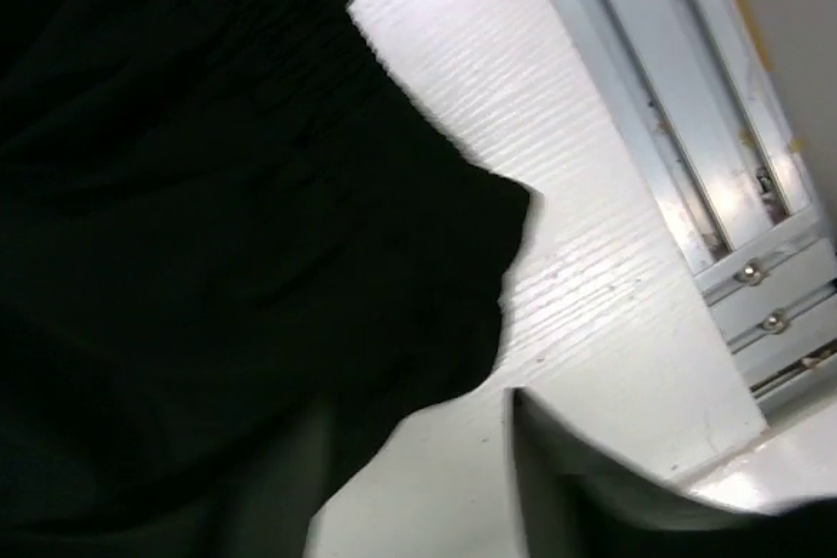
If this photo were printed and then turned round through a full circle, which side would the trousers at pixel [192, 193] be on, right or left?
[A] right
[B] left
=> B
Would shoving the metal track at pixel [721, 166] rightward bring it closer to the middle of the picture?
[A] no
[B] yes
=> A
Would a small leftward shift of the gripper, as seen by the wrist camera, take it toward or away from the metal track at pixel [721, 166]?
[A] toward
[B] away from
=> B
